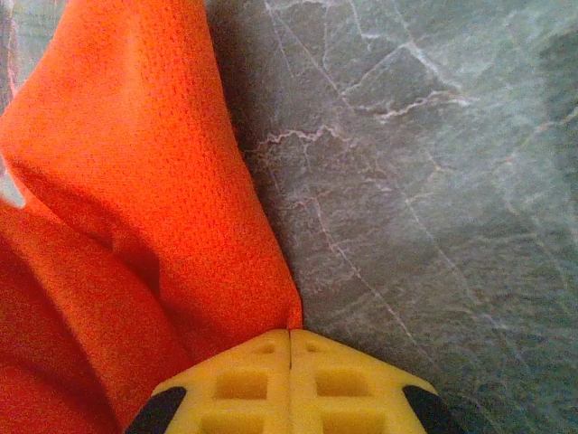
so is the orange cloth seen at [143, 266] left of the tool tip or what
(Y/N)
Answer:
Y
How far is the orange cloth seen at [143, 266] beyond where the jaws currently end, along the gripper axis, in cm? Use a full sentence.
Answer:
The gripper's remaining advance to be level with the orange cloth seen at [143, 266] is 1.3 centimetres.
